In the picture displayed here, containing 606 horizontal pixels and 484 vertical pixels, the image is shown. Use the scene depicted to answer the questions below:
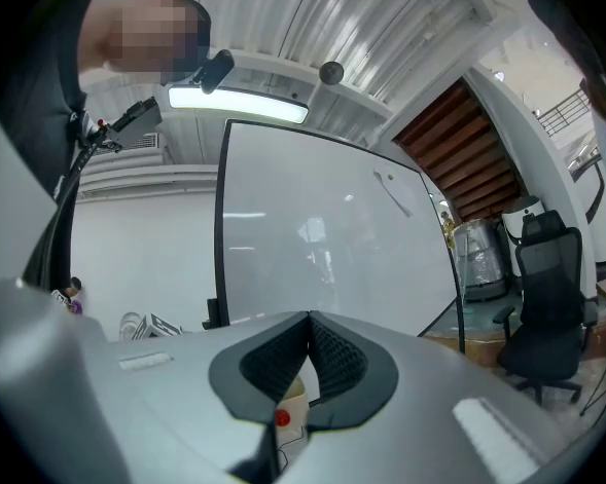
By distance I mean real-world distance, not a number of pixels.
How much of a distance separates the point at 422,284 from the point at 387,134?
181.9cm

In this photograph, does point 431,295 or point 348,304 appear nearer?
point 348,304

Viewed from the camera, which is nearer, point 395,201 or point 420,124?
point 395,201

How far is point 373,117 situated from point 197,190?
101.06 inches

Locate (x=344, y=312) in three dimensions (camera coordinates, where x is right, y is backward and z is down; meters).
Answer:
(0.113, -0.406, 0.200)

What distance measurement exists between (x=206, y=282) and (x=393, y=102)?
307.1cm

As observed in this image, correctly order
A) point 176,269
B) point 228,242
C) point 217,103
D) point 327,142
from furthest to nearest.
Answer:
1. point 176,269
2. point 217,103
3. point 327,142
4. point 228,242

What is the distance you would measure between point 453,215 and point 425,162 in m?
1.083

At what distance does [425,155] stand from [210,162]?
123.96 inches

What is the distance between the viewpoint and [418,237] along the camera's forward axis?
64.7cm

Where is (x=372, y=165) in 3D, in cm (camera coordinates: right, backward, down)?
(33.8, -66.3, -36.9)

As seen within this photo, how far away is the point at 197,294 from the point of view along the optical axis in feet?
5.454

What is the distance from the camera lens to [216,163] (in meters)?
2.017

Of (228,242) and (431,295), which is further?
(431,295)

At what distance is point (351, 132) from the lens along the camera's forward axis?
1.759 metres

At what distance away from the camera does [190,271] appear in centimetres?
171.0

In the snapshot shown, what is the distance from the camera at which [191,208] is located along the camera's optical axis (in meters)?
1.908

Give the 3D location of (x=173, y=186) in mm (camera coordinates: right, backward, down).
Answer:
(-1857, -1786, -770)

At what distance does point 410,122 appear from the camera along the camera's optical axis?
139.6 cm

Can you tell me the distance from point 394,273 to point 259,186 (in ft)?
1.805

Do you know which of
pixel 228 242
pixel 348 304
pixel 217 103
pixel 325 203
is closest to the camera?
pixel 228 242

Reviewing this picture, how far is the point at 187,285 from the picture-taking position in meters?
1.650

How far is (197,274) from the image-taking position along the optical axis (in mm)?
1729
